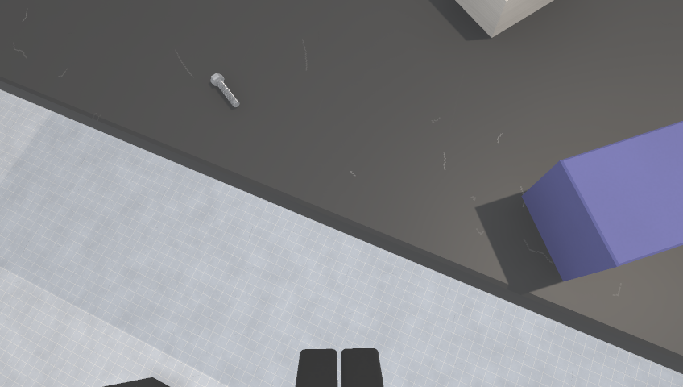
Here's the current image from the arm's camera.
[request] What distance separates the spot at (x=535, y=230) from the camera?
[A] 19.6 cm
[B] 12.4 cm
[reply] [A] 19.6 cm
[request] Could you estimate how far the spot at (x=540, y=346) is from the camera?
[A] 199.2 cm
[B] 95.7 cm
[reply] [B] 95.7 cm
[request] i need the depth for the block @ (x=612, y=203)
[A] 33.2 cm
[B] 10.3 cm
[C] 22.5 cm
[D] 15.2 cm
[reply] [D] 15.2 cm
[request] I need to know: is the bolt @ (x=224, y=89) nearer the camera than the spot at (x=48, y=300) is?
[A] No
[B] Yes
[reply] [B] Yes
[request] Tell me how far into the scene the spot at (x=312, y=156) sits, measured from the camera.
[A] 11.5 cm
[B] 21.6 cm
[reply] [B] 21.6 cm
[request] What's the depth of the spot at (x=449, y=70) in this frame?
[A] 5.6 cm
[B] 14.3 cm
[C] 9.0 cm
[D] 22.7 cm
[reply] [D] 22.7 cm
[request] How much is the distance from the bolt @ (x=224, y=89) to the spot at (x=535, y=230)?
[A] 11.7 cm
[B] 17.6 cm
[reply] [B] 17.6 cm
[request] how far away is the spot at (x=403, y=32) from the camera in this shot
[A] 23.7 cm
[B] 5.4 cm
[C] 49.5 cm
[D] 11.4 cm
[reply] [A] 23.7 cm
